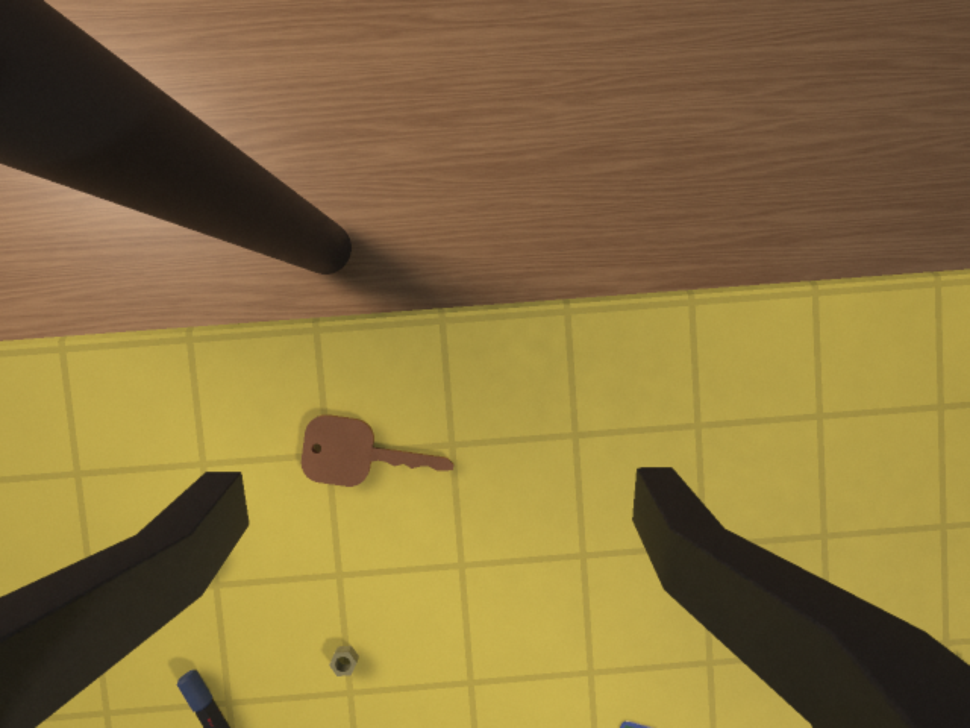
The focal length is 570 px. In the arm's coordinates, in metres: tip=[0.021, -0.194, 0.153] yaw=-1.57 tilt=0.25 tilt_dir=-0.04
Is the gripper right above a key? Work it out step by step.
Key: pixel (352, 452)
Going straight down, the gripper lands at: (456, 416)
Offset right in the picture ≈ -0.041 m
Offset up in the picture ≈ -0.013 m
Picture right, in the arm's axes = (cos(yaw), sin(yaw)) = (cos(-1.57), sin(-1.57)) = (0.001, -1.000)
Picture up, in the arm's axes = (-sin(yaw), cos(yaw)) = (1.000, 0.001)
Move = offset right × picture right + offset up × picture up = -0.041 × (0.001, -1.000) + (-0.013) × (1.000, 0.001) = (-0.013, 0.041) m
New position = tip + move = (0.021, -0.194) + (-0.013, 0.041) = (0.008, -0.153) m
Length of the move = √((-0.013)² + 0.041²) = 0.043 m
Lined up (within 0.02 m)? 0.043 ≥ 0.02, so no
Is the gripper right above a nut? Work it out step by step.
Nut: pixel (344, 668)
Going straight down, the gripper lands at: (456, 416)
Offset right in the picture ≈ -0.046 m
Offset up in the picture ≈ -0.101 m
Picture right, in the arm's axes = (cos(yaw), sin(yaw)) = (cos(-1.57), sin(-1.57)) = (0.001, -1.000)
Picture up, in the arm's axes = (-sin(yaw), cos(yaw)) = (1.000, 0.001)
Move = offset right × picture right + offset up × picture up = -0.046 × (0.001, -1.000) + (-0.101) × (1.000, 0.001) = (-0.101, 0.046) m
New position = tip + move = (0.021, -0.194) + (-0.101, 0.046) = (-0.080, -0.148) m
Length of the move = √((-0.101)² + 0.046²) = 0.111 m
Lined up (within 0.02 m)? 0.111 ≥ 0.02, so no
